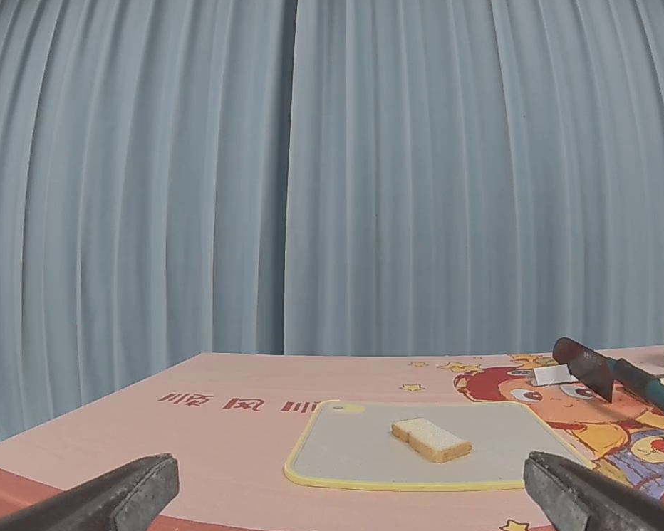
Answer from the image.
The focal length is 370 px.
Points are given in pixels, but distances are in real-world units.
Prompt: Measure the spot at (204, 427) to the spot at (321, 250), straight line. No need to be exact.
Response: Estimated: 3 feet.

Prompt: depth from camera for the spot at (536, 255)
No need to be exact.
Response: 4 feet, roughly.

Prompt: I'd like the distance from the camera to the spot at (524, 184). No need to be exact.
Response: Looks like 4 feet.

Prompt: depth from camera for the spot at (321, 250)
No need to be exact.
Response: It's 4 feet away.

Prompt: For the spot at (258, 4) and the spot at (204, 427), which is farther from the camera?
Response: The more distant is the spot at (258, 4).

